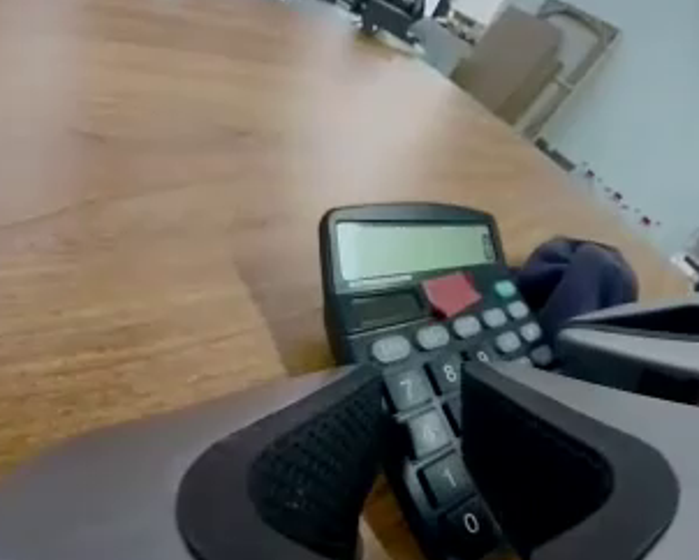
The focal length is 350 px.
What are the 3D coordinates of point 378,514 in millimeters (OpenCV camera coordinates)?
(8, 89, 127)

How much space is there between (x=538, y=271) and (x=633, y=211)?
2.484 metres

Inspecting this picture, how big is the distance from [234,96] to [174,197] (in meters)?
0.149

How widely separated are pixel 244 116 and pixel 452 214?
0.616ft

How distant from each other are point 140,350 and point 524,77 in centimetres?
273.9

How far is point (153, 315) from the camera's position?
0.456ft

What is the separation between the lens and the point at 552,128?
2.155 m

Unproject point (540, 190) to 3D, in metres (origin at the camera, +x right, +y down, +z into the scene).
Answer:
(0.263, -0.116, 0.427)

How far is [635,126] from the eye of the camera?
1715 mm

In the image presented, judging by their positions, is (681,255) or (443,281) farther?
(681,255)

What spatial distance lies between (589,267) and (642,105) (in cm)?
256.5

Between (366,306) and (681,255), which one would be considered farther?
(681,255)

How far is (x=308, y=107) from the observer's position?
315 millimetres

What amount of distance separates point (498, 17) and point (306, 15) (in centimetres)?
245.0

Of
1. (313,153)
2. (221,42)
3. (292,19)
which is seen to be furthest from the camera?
(292,19)

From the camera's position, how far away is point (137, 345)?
0.424 feet

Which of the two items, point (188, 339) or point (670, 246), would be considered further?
point (670, 246)

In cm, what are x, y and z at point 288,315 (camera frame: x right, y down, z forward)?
(-2.8, 1.6, 16.3)

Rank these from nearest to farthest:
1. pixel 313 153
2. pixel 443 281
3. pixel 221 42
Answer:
pixel 443 281 → pixel 313 153 → pixel 221 42

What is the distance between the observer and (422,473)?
0.121 meters

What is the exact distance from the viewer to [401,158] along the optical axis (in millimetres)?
318

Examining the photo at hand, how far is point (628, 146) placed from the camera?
70.65 inches

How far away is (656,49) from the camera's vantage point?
56.25 inches
